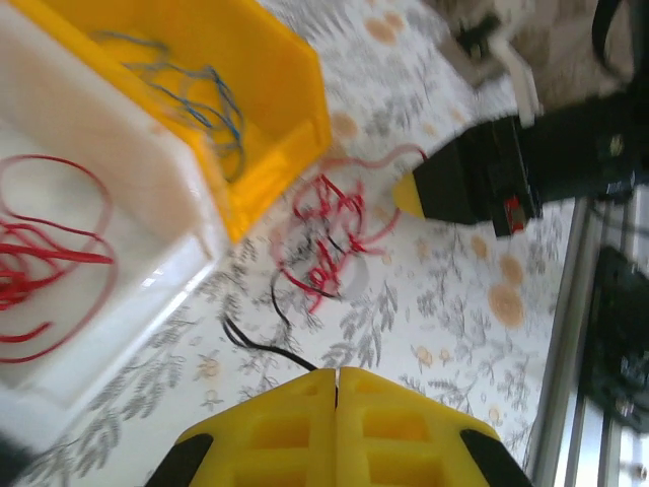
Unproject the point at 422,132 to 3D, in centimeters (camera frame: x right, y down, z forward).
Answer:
(9.5, -11.3, 39.7)

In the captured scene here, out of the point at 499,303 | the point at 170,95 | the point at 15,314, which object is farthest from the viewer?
the point at 499,303

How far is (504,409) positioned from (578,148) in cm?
19.1

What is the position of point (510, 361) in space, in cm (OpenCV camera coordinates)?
(14.5, 9.3, 31.2)

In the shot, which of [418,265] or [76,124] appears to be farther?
[418,265]

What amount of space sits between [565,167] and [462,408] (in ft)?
0.561

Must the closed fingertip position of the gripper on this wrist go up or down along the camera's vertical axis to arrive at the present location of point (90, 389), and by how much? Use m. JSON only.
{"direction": "down", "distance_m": 0.025}

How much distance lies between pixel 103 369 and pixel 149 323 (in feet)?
0.084

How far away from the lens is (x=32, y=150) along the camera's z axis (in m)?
0.224

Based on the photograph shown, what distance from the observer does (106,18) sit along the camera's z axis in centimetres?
26.6

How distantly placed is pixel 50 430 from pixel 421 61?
0.474 meters

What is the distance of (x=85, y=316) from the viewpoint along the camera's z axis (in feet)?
0.655

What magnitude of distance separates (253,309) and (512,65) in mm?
202

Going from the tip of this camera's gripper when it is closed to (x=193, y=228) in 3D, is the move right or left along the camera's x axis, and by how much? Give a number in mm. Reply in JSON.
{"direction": "left", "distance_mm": 69}

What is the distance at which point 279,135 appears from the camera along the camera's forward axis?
0.981 ft

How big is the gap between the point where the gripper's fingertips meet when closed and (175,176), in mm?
130

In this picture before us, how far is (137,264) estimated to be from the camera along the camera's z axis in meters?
0.222

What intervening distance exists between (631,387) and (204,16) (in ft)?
1.466

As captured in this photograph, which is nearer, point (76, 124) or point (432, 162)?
point (76, 124)

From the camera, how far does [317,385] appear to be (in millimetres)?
82

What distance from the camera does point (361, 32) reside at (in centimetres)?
43.2

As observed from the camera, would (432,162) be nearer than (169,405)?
No

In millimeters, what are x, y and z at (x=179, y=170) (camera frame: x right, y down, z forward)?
(-67, -33, 177)

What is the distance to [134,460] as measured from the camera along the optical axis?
184 mm

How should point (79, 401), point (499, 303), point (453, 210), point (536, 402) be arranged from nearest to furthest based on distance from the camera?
point (79, 401), point (453, 210), point (536, 402), point (499, 303)

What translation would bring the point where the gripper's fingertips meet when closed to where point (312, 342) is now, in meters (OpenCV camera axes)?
(-0.011, 0.027, 0.155)

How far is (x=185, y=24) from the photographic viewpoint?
0.899ft
